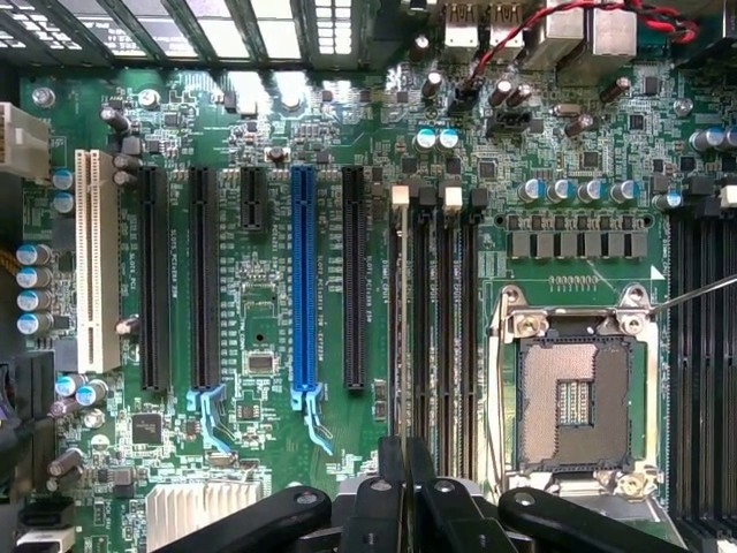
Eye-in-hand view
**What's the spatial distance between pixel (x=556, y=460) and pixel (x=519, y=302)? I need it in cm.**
7

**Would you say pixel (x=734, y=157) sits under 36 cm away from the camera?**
yes

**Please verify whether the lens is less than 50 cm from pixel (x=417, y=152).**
yes

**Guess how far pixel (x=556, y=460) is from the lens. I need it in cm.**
20

